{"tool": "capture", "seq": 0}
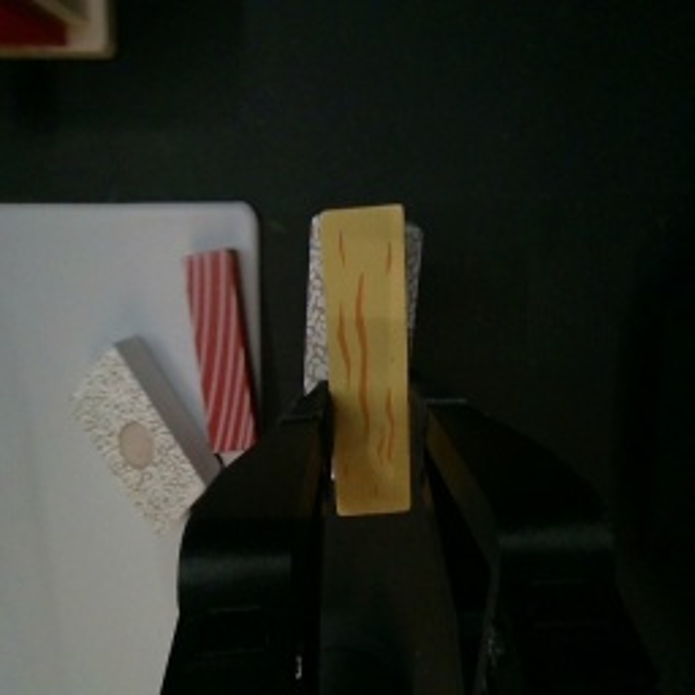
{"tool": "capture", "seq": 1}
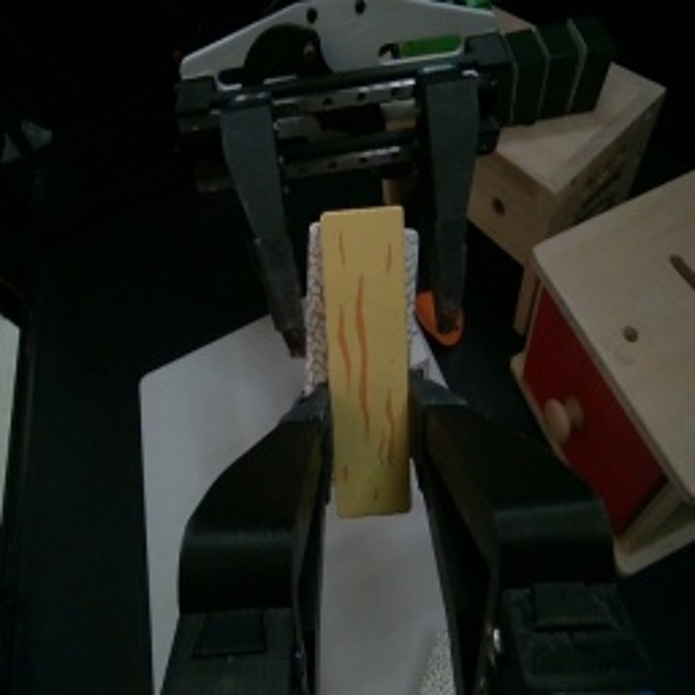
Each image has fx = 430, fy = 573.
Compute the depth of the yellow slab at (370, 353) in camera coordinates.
0.131 m

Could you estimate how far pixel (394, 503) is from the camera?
0.134 m

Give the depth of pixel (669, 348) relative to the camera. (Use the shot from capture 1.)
0.246 m

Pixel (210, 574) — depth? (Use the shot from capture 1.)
0.071 m

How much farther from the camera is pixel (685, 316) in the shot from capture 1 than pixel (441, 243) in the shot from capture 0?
0.035 m

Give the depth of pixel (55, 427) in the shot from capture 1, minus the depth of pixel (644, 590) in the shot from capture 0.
0.183 m

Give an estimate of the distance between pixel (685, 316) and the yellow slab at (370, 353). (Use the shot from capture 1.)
0.233 m

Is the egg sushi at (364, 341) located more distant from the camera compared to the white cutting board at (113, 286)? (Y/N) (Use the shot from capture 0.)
N

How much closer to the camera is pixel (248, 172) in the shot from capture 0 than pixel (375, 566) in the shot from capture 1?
0.092 m

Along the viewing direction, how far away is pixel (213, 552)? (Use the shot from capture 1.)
0.072 m

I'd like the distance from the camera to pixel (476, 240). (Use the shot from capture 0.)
0.217 m

